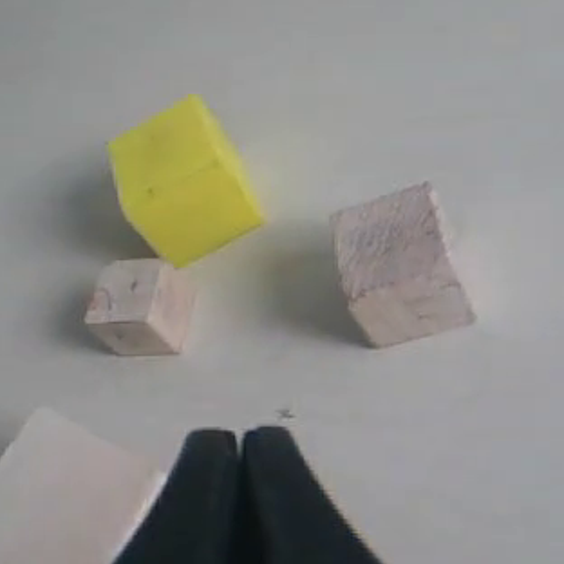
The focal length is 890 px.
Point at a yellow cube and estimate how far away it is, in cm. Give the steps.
Pixel: (181, 178)
Endpoints: (145, 123), (218, 246)
Span in pixels = √((218 − 145)² + (246 − 123)²) = 143 px
True span ≈ 8.2 cm
Depth = focal length × true span / span in pixels = 890 × 8.2 / 143 = 51.0 cm
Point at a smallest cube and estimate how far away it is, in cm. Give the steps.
Pixel: (145, 299)
Endpoints: (94, 295), (189, 319)
Span in pixels = √((189 − 94)² + (319 − 295)²) = 98 px
True span ≈ 5.3 cm
Depth = focal length × true span / span in pixels = 890 × 5.3 / 98 = 48.1 cm
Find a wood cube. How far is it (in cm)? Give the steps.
Pixel: (405, 295)
Endpoints: (375, 201), (420, 336)
Span in pixels = √((420 − 375)² + (336 − 201)²) = 142 px
True span ≈ 6.8 cm
Depth = focal length × true span / span in pixels = 890 × 6.8 / 142 = 42.6 cm
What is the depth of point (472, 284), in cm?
43.5
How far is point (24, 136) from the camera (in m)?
0.671
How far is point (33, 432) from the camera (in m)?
0.396
